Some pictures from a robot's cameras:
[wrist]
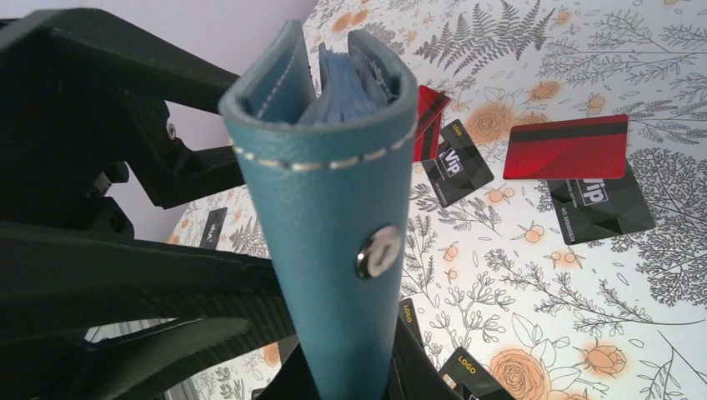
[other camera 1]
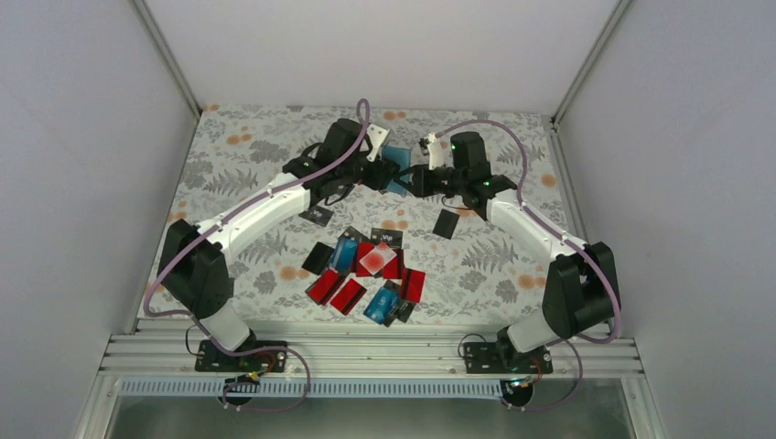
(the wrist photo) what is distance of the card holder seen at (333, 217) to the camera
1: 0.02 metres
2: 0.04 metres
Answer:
2
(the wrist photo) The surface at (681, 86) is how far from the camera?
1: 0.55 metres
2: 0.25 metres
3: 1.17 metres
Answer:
2
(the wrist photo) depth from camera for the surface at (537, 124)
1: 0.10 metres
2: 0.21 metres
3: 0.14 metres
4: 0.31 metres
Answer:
4
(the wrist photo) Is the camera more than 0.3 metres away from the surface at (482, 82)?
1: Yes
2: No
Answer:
1
